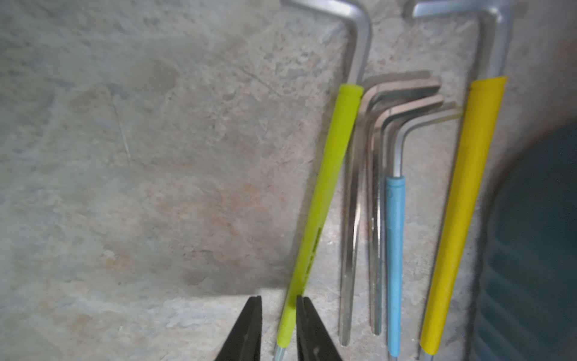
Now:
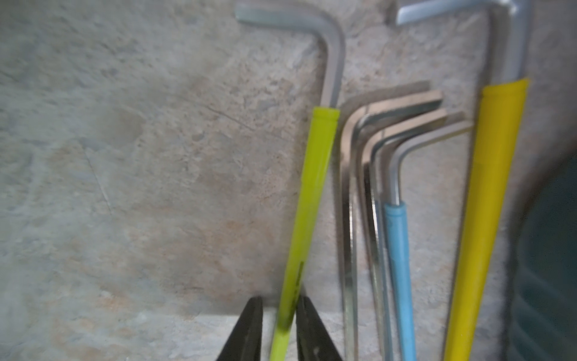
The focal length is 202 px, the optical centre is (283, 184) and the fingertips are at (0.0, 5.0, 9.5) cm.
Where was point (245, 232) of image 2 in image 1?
[260, 196]
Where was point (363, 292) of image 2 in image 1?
[360, 262]
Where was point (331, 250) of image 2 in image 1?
[336, 219]
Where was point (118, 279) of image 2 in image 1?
[125, 237]
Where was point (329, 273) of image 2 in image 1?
[332, 241]
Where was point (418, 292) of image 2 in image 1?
[406, 264]
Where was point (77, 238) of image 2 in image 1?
[88, 190]
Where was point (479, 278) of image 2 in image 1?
[456, 255]
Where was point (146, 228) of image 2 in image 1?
[163, 184]
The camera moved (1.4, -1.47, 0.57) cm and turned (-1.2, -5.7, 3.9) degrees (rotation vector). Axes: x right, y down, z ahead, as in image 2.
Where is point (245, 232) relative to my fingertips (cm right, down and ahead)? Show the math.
In image 1: (260, 196)
Lens distortion: small
Corrected for the turn = (260, 196) rotated by (1.2, 5.7, -3.9) degrees = (281, 193)
Shift in y = 193 - 232 = -39 px
Pixels from centre = 193 - 184 = 9 px
Depth = (focal length × move down - pixels from centre × move ahead) / shift = (202 × (-1.47) - 9 × 0.57) / (-39) = (-296.94 - 5.13) / (-39) = -302.07 / (-39) = 7.7 cm
Right of the camera = (x - centre x) × depth / focal length = (245 - 283) × 7.7 / 202 = -1.4 cm
Down from the camera = (y - centre y) × depth / focal length = (232 - 184) × 7.7 / 202 = 1.8 cm
Offset = (right, down, depth) - fingertips = (-1.4, 1.8, 7.7) - (0.0, 5.0, 9.5) = (-1.4, -3.2, -1.8) cm
Between the fingers? no
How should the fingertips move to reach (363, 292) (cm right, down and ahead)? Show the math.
In image 1: (360, 262)
Lens distortion: small
Corrected for the turn = (360, 262) rotated by (1.2, 5.7, -3.9) degrees = (389, 254)
Shift in y = 254 - 292 = -38 px
Pixels from centre = 254 - 184 = 70 px
Depth = (focal length × move down - pixels from centre × move ahead) / shift = (202 × (-1.47) - 70 × 0.57) / (-38) = (-296.94 - 39.9) / (-38) = -336.84 / (-38) = 8.9 cm
Right of the camera ≈ 3.5 cm
Down from the camera ≈ 4.4 cm
Offset = (right, down, depth) - fingertips = (3.5, 4.4, 8.9) - (0.0, 5.0, 9.5) = (3.5, -0.6, -0.6) cm
Between the fingers? maybe
